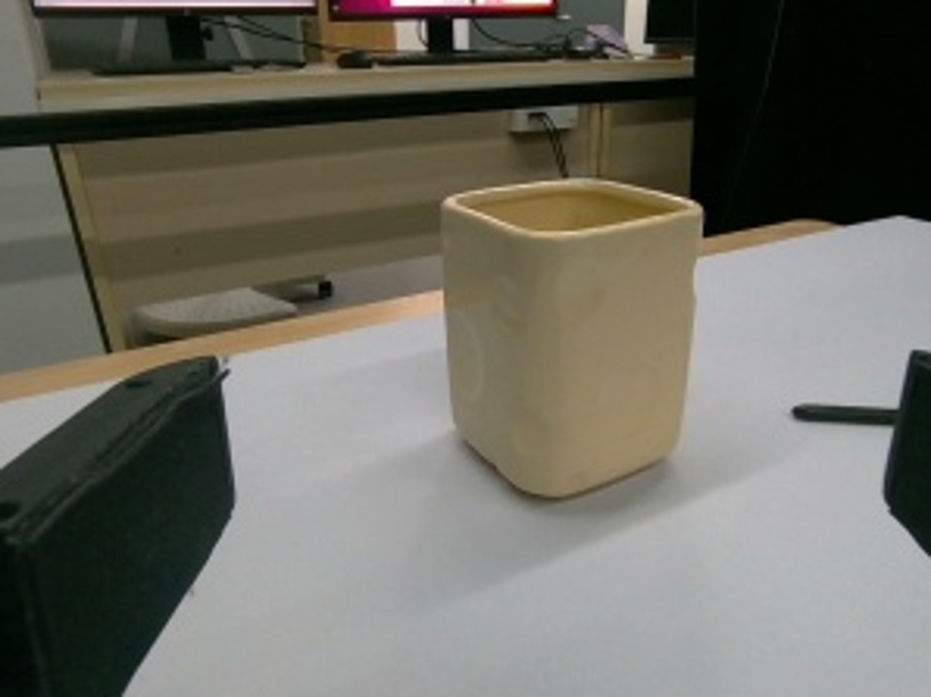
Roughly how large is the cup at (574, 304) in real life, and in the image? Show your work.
Actual size: about 13.4 cm
Edge pixels: (570, 183), (582, 489)
Apparent size = sqrt((582 - 570)^2 + (489 - 183)^2) = 306 px
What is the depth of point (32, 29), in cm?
132.2
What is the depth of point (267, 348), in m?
0.46
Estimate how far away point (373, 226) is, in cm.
152.9
